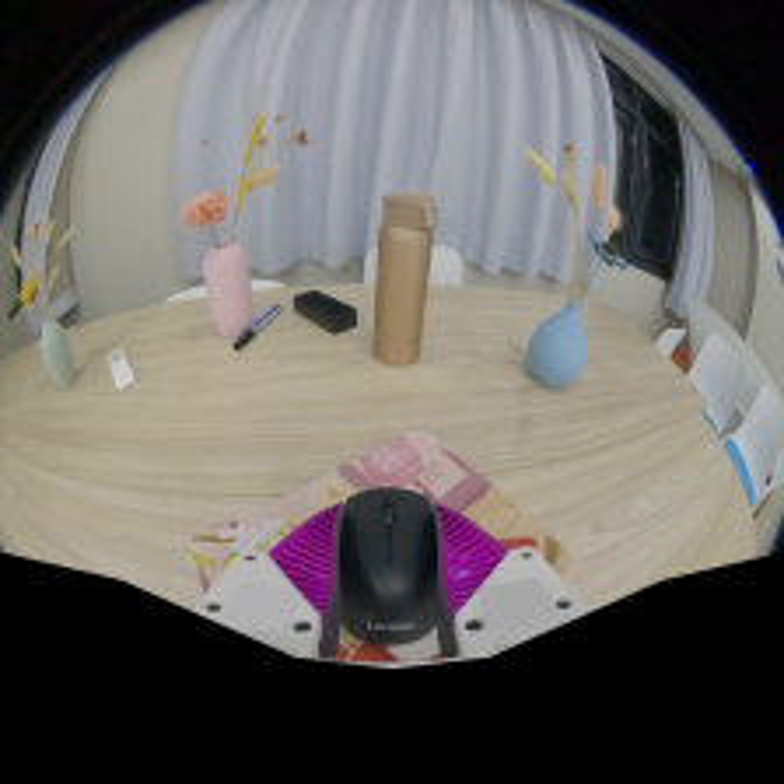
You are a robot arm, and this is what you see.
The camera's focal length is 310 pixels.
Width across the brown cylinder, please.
Roughly 6 cm.
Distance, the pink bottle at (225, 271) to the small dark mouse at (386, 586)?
Roughly 42 cm.
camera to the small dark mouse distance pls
Roughly 10 cm.
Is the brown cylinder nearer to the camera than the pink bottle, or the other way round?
The brown cylinder.
